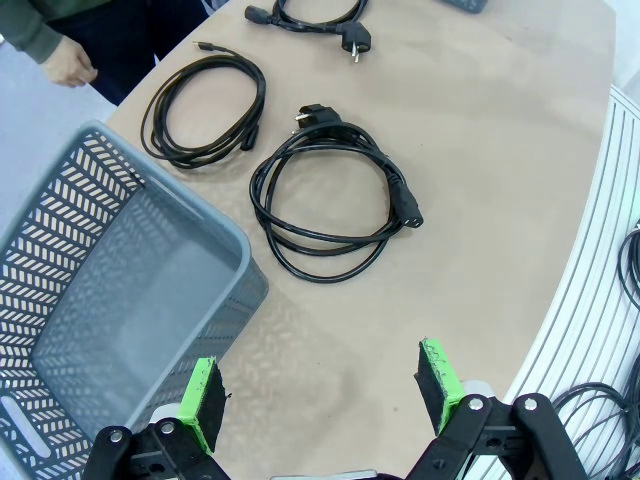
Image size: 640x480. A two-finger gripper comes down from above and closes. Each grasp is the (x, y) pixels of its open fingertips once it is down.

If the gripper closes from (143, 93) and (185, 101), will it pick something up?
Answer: Yes

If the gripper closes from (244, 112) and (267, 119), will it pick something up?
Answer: Yes

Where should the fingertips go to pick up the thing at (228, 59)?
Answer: [[147, 140], [172, 125]]

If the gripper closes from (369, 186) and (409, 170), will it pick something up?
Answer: Yes

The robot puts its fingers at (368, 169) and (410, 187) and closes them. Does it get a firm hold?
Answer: No

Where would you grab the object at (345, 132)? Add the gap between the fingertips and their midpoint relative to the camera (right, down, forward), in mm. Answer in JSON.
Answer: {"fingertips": [[264, 146], [301, 181]], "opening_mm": 61, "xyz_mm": [-48, -101, 374]}

